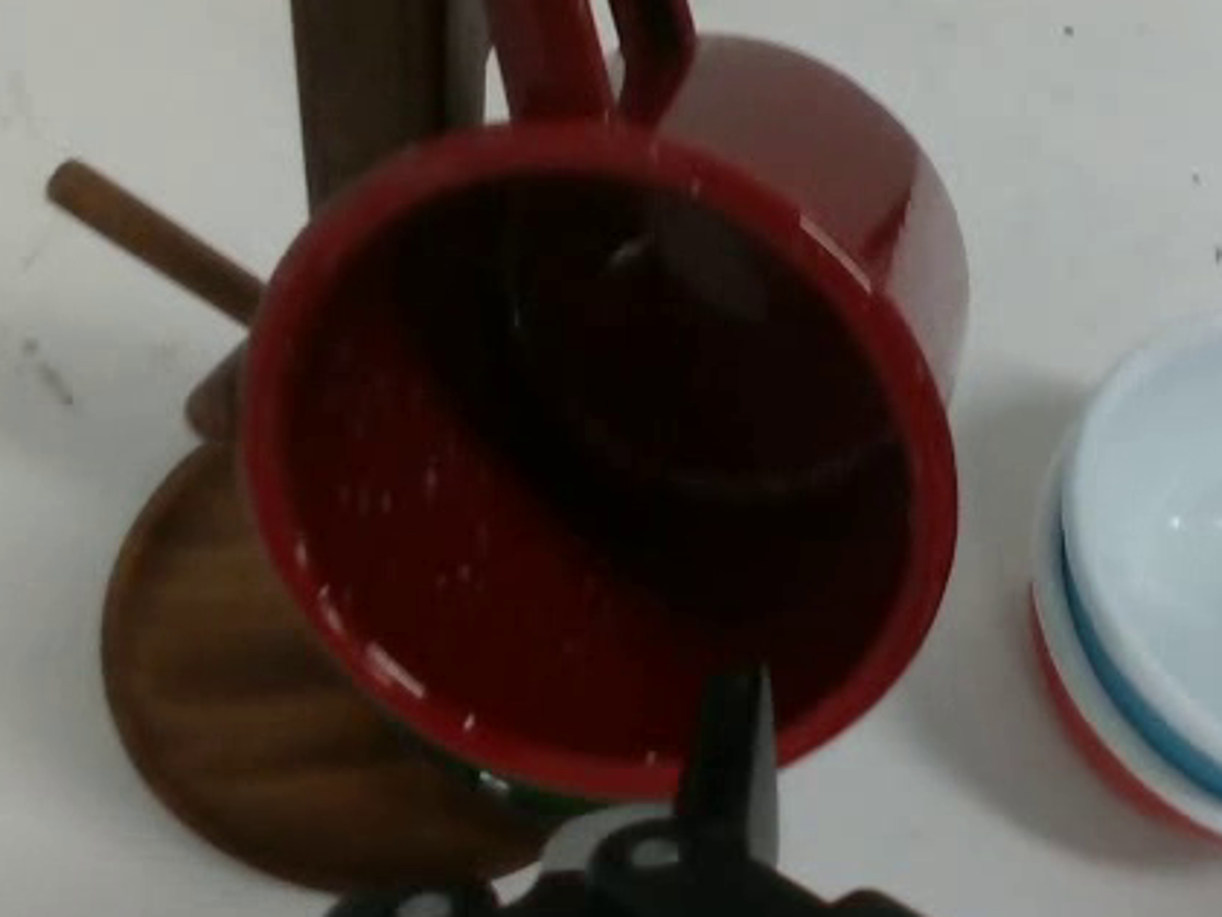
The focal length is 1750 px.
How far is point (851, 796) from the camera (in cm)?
47.5
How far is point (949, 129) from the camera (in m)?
0.581
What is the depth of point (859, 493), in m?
0.306
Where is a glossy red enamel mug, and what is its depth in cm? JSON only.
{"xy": [594, 374], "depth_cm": 31.3}
